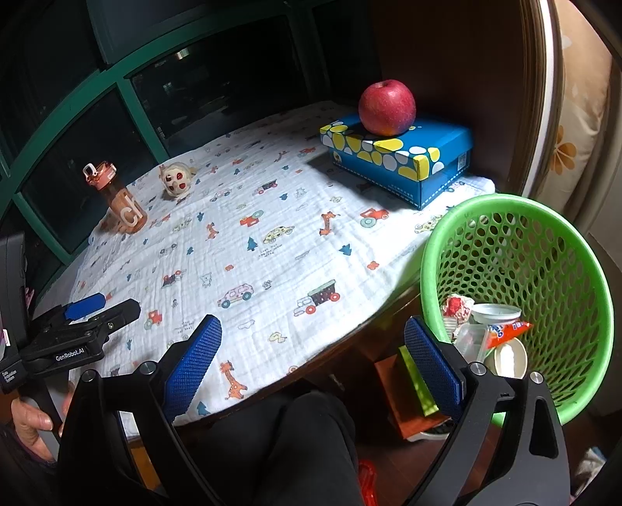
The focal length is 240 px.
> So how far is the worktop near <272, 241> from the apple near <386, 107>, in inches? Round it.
Roughly 10 in.
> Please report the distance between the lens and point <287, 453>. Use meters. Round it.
Close to 0.23 m.
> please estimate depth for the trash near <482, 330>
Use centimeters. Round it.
28 cm, roughly.
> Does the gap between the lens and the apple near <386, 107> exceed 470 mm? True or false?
false
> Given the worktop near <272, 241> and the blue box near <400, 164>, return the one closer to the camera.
The blue box is closer to the camera.
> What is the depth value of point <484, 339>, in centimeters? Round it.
Somewhere near 26 cm.
